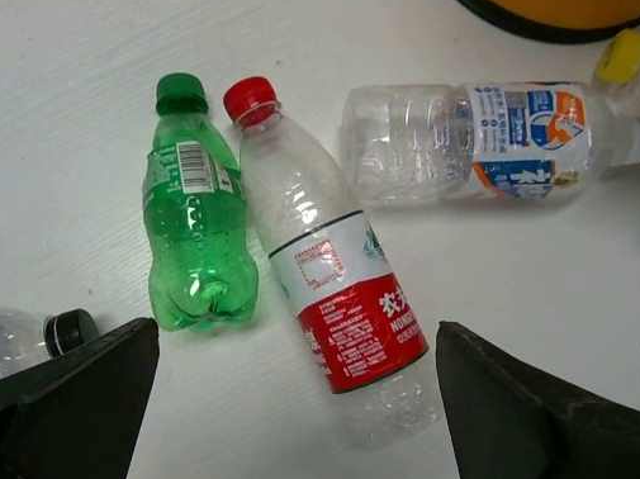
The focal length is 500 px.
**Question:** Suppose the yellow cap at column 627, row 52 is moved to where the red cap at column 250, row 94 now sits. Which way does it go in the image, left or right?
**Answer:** left

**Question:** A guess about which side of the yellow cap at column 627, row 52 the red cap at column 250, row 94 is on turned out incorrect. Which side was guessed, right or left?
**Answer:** right

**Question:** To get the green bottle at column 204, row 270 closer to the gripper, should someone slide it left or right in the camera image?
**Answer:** right

